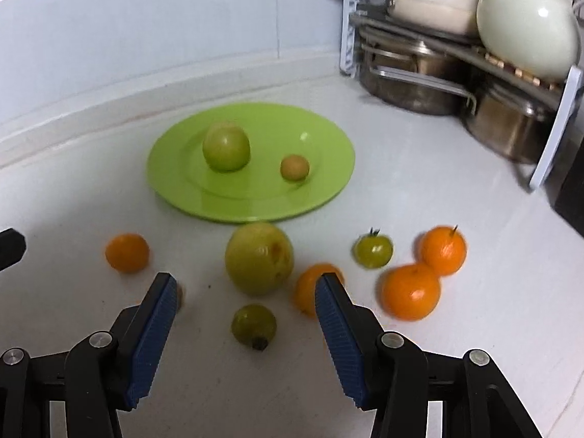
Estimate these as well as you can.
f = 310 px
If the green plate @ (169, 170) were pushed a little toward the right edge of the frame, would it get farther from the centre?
no
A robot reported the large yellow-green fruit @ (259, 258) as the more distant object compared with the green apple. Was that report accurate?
no
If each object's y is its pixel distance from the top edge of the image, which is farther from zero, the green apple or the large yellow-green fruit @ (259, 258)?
the large yellow-green fruit
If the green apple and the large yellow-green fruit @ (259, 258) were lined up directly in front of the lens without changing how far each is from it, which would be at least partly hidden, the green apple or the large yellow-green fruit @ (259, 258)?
the green apple
